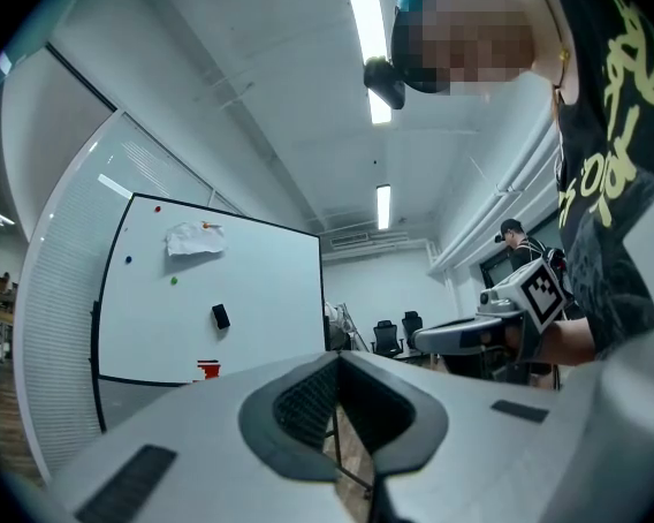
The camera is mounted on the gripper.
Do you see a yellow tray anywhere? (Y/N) N
At which pixel can you see a crumpled paper, and how far away, in metres? x=195, y=239, 0.71 meters
How far is point x=264, y=289 from me, looking through this camera? About 0.85 meters
